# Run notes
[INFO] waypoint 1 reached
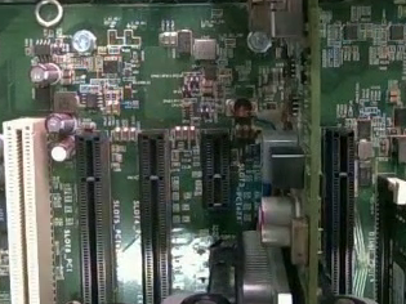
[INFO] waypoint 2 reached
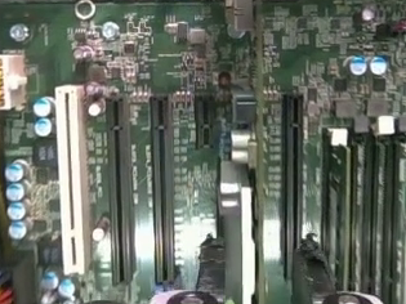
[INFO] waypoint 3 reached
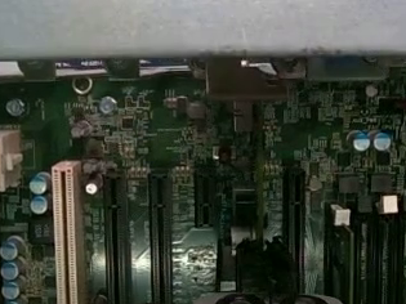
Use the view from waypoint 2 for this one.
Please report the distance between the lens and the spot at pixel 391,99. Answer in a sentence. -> The spot at pixel 391,99 has a depth from the camera of 238 mm.
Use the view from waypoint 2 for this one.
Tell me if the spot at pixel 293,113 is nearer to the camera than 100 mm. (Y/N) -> N
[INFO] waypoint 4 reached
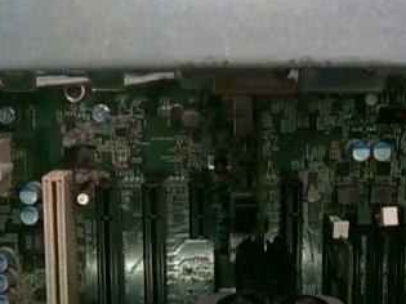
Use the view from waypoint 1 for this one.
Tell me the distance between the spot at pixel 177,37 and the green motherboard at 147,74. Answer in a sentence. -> The direct distance between the spot at pixel 177,37 and the green motherboard at 147,74 works out to 16 mm.
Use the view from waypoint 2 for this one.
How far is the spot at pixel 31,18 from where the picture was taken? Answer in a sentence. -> Along the camera's viewing axis, the spot at pixel 31,18 is 233 mm out.
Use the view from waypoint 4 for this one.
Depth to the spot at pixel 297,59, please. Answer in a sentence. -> The distance from the camera to the spot at pixel 297,59 is 74 mm.
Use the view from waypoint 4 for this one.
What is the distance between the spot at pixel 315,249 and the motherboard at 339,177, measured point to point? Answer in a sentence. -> distance from the spot at pixel 315,249 to the motherboard at 339,177 is roughly 35 mm
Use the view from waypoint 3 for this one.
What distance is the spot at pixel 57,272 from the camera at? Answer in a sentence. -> The distance from the camera to the spot at pixel 57,272 is 233 mm.
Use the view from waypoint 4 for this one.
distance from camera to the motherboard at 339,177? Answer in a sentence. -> The camera is separated from the motherboard at 339,177 by 229 mm.
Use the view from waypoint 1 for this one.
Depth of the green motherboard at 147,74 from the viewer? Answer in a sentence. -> The camera's distance to the green motherboard at 147,74 comes out to 170 mm.
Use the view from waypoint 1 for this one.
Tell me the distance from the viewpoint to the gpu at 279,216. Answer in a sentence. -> Relative to the camera, the gpu at 279,216 sits at a depth of 118 mm.
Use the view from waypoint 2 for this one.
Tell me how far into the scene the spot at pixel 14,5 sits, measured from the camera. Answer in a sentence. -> The spot at pixel 14,5 appears at a camera distance of 231 mm.
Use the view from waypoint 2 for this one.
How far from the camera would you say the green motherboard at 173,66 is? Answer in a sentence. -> Looking through the camera, the green motherboard at 173,66 is about 236 mm away.
